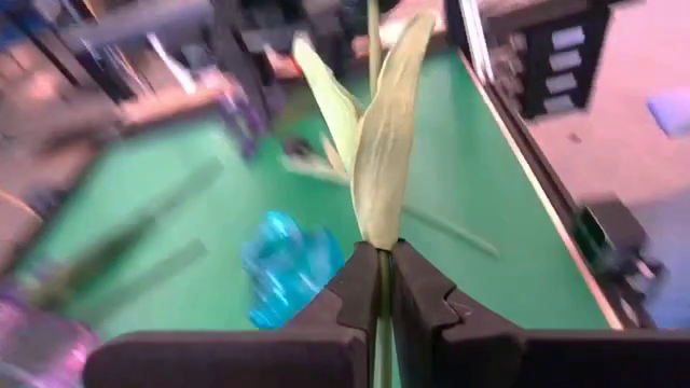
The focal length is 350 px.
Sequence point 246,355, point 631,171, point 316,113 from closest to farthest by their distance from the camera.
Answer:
point 246,355 → point 316,113 → point 631,171

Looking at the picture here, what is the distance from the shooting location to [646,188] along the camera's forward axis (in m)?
1.231

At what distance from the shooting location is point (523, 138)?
0.413m

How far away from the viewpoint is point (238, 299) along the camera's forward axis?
37.0 centimetres

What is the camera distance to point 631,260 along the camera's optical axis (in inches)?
9.81

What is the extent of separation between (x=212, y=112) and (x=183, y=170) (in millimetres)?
157

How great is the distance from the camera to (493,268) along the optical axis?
12.34 inches

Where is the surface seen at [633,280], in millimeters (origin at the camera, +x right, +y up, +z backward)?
(216, -63, -261)

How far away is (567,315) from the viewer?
0.271m

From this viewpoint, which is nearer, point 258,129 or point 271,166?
point 271,166

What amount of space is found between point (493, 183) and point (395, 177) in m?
0.306

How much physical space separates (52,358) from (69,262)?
0.206 m

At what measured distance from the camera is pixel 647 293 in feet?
0.854

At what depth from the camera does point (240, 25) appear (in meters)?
0.276

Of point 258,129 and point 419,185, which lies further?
point 258,129

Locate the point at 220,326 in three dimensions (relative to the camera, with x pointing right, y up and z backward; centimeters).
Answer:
(-13.0, -13.1, -35.3)

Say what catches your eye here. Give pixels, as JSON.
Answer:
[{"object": "flower stem", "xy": [384, 313]}]

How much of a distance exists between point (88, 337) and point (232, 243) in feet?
0.570
